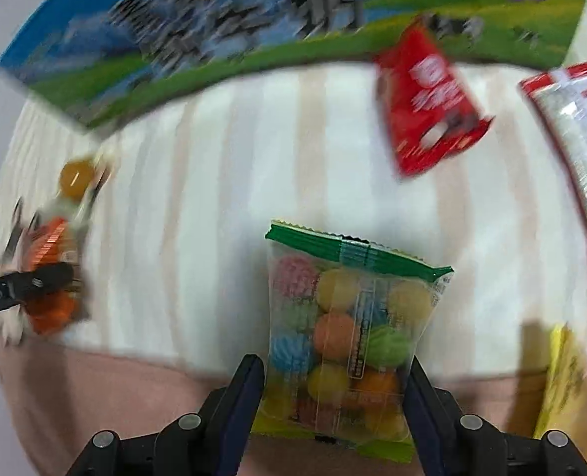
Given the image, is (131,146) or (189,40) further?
(131,146)

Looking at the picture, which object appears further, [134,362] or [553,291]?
[134,362]

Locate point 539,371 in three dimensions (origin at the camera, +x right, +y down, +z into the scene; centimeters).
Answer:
(12.9, 6.7, 11.3)

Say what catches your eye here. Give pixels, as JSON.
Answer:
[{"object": "red packet", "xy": [425, 104]}]

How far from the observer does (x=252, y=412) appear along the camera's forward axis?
0.088 metres

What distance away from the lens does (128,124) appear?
0.227 metres

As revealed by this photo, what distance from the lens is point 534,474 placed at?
0.042 metres

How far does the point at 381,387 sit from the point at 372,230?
81mm

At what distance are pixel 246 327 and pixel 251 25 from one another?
6.59 inches

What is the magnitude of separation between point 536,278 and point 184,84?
0.253 metres

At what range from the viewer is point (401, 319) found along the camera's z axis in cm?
9.7

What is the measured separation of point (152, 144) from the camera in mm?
211

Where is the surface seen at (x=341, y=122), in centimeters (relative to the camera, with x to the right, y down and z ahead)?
(2.6, -6.7, 16.9)

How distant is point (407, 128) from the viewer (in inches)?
5.65

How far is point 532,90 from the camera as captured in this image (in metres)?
0.133

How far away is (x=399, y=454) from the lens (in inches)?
3.90

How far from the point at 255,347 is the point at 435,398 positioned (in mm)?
103

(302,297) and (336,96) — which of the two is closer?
(302,297)
